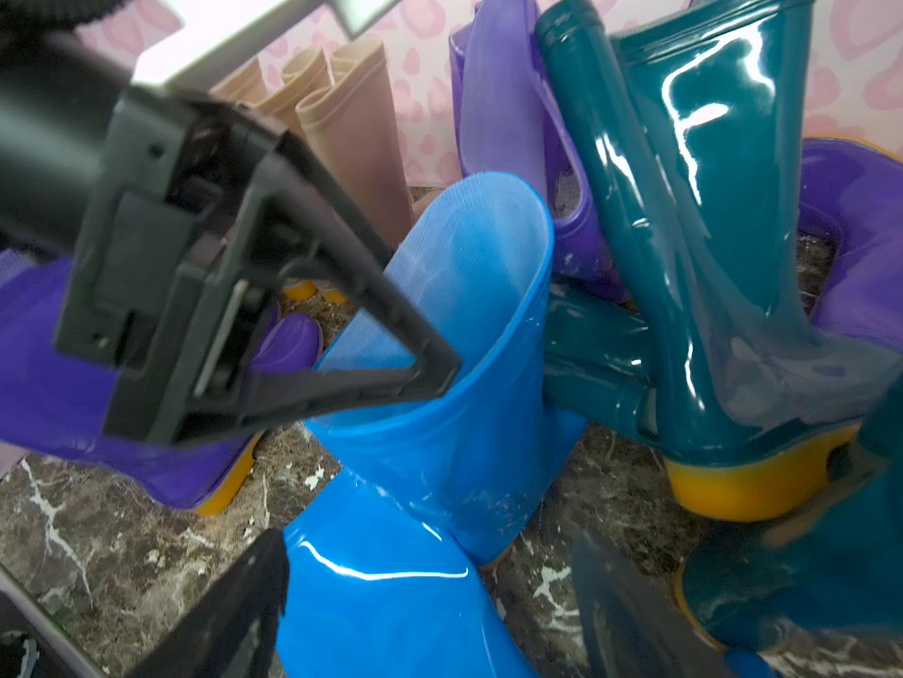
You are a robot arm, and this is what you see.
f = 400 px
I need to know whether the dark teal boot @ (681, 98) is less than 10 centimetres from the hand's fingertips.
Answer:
no
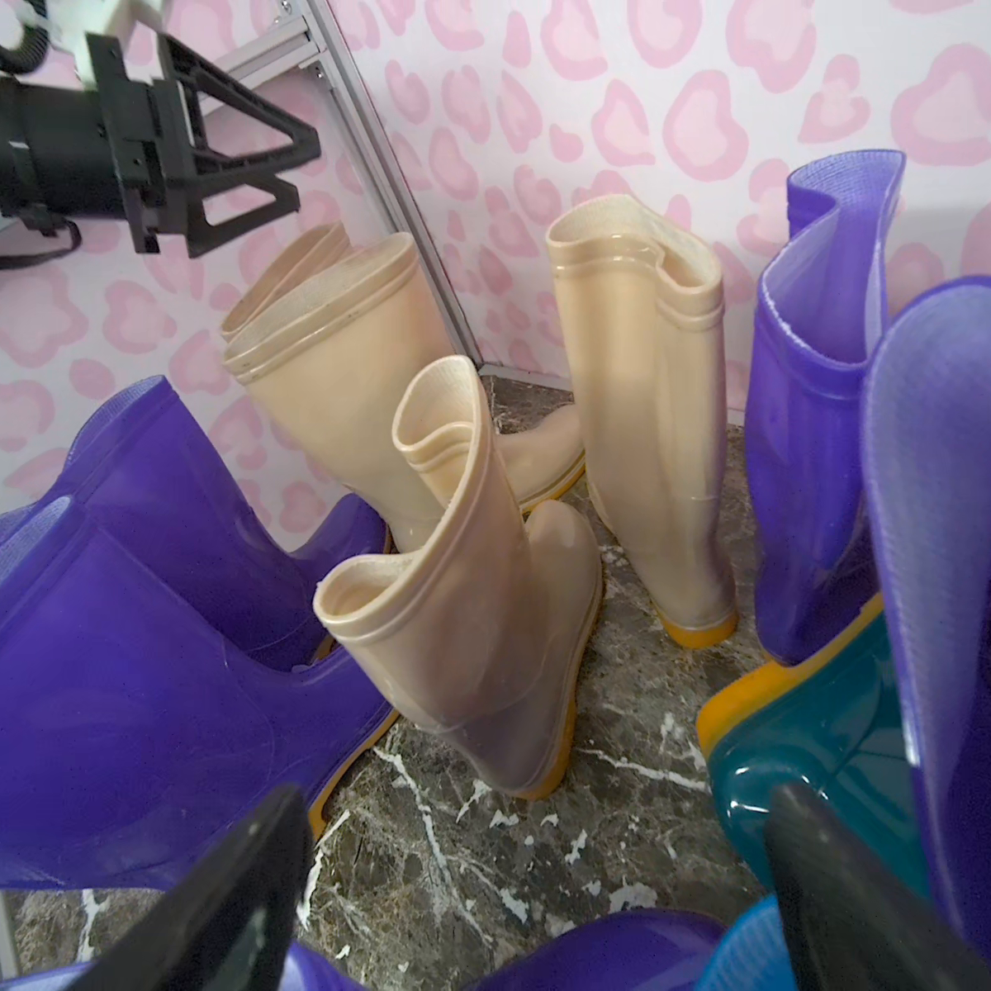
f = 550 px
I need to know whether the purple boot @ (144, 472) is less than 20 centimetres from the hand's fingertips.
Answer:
no
